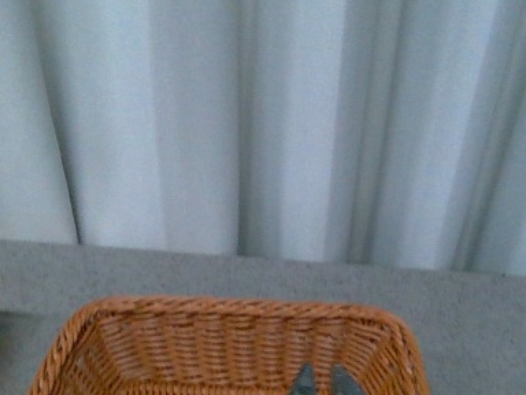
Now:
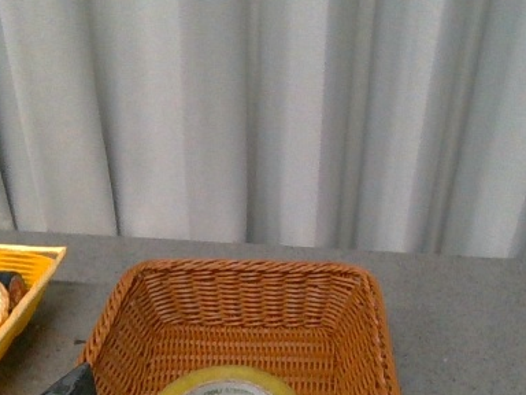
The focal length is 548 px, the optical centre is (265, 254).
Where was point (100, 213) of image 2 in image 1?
[55, 218]
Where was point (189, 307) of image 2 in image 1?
[160, 360]
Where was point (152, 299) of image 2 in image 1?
[110, 351]
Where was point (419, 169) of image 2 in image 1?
[459, 169]
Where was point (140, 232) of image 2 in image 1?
[105, 240]
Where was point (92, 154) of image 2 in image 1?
[39, 145]
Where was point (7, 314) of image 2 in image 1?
out of view
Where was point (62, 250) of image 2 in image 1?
out of view
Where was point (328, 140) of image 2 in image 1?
[343, 131]
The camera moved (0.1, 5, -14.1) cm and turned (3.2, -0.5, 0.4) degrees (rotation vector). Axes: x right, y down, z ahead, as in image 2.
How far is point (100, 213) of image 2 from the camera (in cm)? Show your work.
Match in image 1: (55, 218)
Lens distortion: small
Without the rotation = (55, 218) rotated by (-3.2, 0.5, -0.4) degrees = (61, 250)
Parallax in x = 61 - 100 = -39 px
Pixels from centre = 61 - 265 = -204 px
Depth = (focal length * move right - pixels from centre * move ahead) / parallax = (548 * 0.1 - (-204) * (-14.1)) / (-39) = (54.8 - 2876.4) / (-39) = -2821.6 / (-39) = 72.3 cm
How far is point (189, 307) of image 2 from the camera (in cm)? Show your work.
Match in image 1: (160, 360)
Lens distortion: small
Without the rotation = (160, 360) rotated by (-3.2, 0.5, -0.4) degrees = (165, 393)
Parallax in y = 393 - 307 = 86 px
Pixels from centre = 393 - 254 = 139 px
Depth = (focal length * move down - pixels from centre * move ahead) / parallax = (548 * 5 - 139 * (-14.1)) / 86 = (2740 - (-1959.9)) / 86 = 4699.9 / 86 = 54.6 cm
